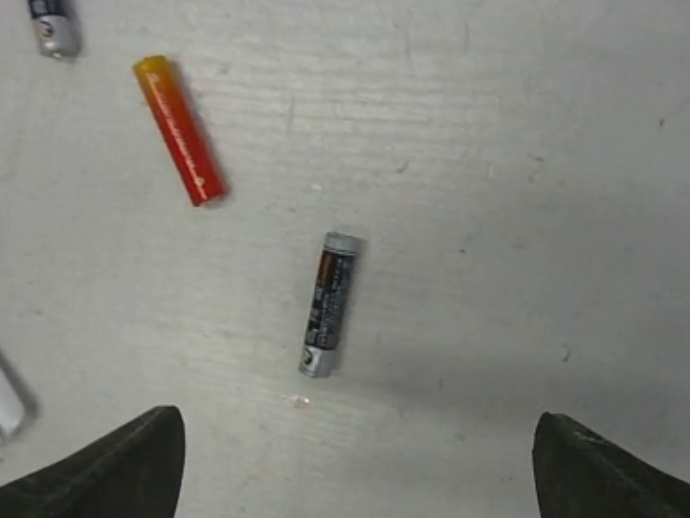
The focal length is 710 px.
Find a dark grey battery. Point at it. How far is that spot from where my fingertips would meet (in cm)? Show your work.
Where the fingertips would meet: pixel (355, 423), depth ≈ 14.9 cm
Dark grey battery: pixel (340, 250), depth ≈ 20.3 cm
Forward = object depth - fingertip depth = 20.3 - 14.9 = 5.4 cm
Right of the fingertips ≈ -0.5 cm
Down from the fingertips ≈ -4.2 cm
Straight-line distance = √(forward² + right² + down²) = √(5.4² + (-0.5)² + (-4.2)²) = 6.9 cm
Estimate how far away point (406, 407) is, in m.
0.22
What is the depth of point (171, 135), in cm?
20.1
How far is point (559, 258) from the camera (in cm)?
20.0
